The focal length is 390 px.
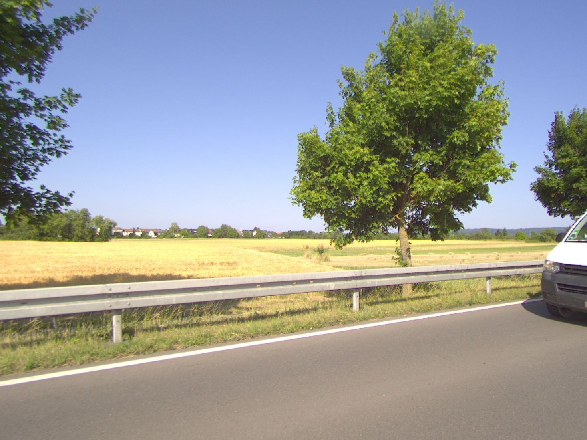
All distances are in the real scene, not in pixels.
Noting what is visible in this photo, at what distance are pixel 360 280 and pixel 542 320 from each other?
2.90 m

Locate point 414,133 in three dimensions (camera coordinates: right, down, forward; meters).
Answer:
(3.31, -2.27, 11.01)

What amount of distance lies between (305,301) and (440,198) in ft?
22.0

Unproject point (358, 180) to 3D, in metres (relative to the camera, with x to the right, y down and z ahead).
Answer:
(1.75, -1.02, 10.77)

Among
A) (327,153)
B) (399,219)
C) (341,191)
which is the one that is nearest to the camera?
(341,191)

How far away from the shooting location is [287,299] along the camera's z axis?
15708 mm

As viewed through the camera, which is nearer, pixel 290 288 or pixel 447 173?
pixel 290 288

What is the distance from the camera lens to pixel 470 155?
10599mm

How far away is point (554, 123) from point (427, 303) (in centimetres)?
1828

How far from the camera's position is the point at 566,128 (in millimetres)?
21081

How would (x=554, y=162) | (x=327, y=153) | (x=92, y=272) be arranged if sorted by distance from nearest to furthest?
(x=327, y=153)
(x=92, y=272)
(x=554, y=162)

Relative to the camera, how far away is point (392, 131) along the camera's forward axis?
33.5 ft

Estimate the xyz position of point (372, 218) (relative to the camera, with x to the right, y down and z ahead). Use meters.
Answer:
(2.26, -0.04, 11.42)

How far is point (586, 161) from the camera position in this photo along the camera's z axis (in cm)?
1896

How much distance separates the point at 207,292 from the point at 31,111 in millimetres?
4759

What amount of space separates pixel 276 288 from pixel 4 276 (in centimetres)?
1433

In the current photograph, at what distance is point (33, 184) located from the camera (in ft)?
27.2

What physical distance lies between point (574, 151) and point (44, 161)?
2303 centimetres

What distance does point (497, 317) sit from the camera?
670 centimetres

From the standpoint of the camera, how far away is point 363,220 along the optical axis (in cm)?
1087

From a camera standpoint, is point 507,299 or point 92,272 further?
point 92,272

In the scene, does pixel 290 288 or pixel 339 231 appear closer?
pixel 290 288

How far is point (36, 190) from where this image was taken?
8.26m
